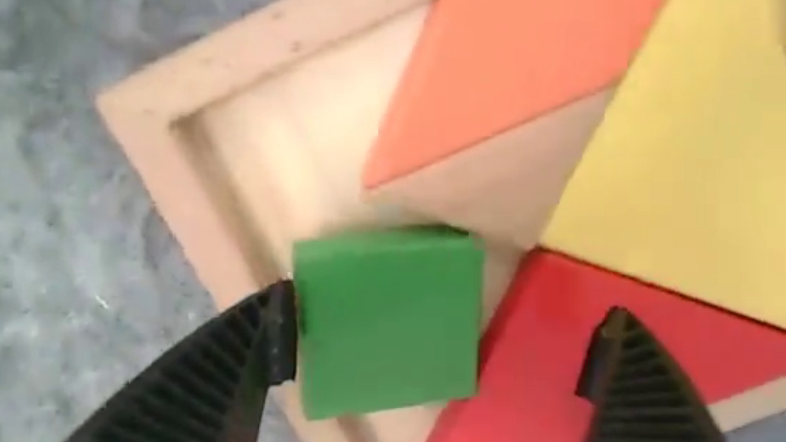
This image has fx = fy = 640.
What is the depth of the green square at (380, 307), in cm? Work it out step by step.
Physical size ~ 3.8 cm
Edges: (380, 228), (380, 411)
Size in pixels = 411 - 228 = 183 px
Depth = focal length * physical size / size in pixels = 640 * 3.8 / 183 = 13.3 cm
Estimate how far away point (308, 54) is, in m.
0.12
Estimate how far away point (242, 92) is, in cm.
12.4
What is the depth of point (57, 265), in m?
0.14
